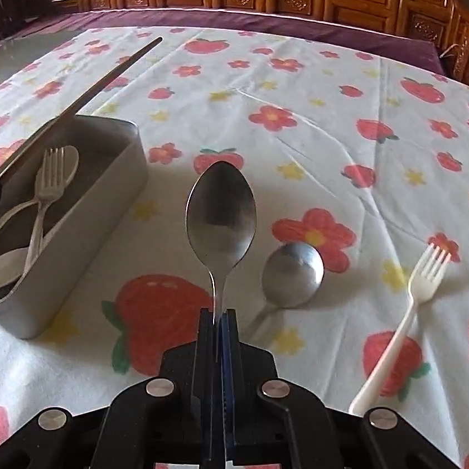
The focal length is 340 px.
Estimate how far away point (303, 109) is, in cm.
40.3
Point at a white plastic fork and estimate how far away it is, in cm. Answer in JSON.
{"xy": [427, 276], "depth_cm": 23.6}
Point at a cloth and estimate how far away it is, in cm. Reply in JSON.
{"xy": [364, 157], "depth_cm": 33.9}
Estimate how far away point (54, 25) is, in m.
1.231
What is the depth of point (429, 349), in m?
0.206
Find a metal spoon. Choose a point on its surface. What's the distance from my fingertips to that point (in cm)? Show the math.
Where the fingertips would meet: pixel (218, 330), depth ≈ 12.9 cm
Metal spoon: pixel (294, 268), depth ≈ 24.2 cm
Forward = object depth - fingertip depth = 24.2 - 12.9 = 11.3 cm
Right of the fingertips ≈ 5.5 cm
Down from the fingertips ≈ -1.3 cm
Total distance = √(forward² + right² + down²) = √(11.3² + 5.5² + (-1.3)²) = 12.6 cm
